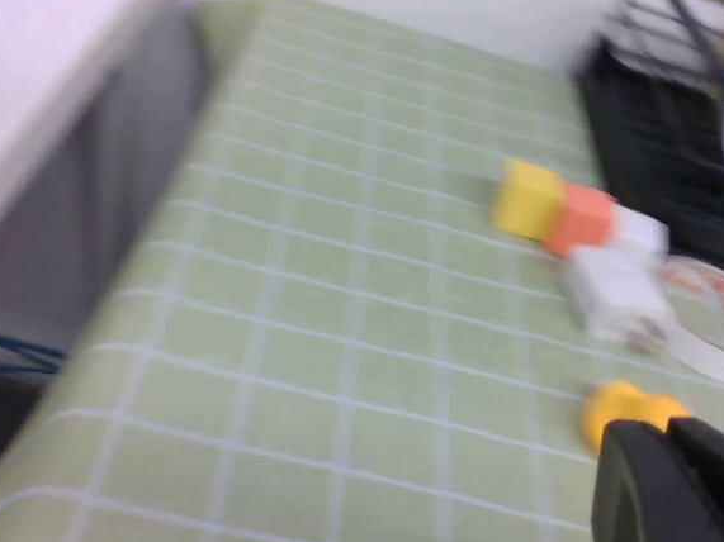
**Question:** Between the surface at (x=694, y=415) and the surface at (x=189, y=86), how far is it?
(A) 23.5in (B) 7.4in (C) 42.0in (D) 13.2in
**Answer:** (A)

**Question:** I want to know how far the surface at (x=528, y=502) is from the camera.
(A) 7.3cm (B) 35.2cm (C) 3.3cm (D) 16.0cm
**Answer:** (B)

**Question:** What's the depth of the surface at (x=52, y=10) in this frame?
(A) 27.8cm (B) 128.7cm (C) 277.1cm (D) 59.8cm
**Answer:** (D)

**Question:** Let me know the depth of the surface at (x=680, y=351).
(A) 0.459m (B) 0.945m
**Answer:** (A)

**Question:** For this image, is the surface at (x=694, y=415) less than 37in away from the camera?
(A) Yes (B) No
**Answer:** (A)

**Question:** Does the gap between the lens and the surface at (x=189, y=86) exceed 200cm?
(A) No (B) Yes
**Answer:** (A)

